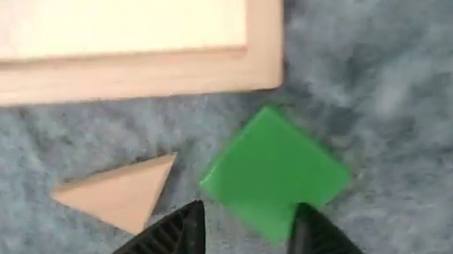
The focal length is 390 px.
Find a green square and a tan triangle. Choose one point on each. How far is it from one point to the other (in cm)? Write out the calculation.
Green square: at (275, 172), depth ≈ 12.3 cm
Tan triangle: at (119, 192), depth ≈ 12.8 cm
Difference across the image ≈ 5.2 cm
Depth difference = 12.8 - 12.3 = 0.5 cm
Total distance = √(difference across the image² + depth difference²) = √(5.2² + 0.5²) = 5.2 cm
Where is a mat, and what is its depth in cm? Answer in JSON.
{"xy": [431, 76], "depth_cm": 11.7}
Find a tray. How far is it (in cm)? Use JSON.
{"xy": [265, 25], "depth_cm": 10.5}
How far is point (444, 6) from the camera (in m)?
0.109
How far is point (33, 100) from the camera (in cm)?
11.5
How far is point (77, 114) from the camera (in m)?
0.127
